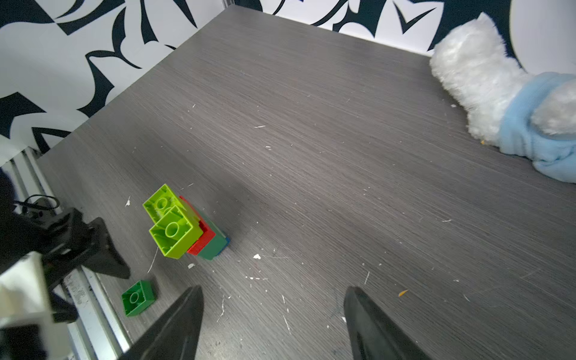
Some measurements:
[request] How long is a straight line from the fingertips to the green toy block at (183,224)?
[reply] 13.8 centimetres
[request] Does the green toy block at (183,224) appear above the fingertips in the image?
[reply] yes
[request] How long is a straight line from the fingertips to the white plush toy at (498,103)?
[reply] 37.0 centimetres
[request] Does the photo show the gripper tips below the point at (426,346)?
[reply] no
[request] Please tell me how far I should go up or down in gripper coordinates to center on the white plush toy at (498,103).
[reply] 5.6 centimetres up
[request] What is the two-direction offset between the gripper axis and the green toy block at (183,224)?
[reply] 9.3 centimetres left / 3.5 centimetres down
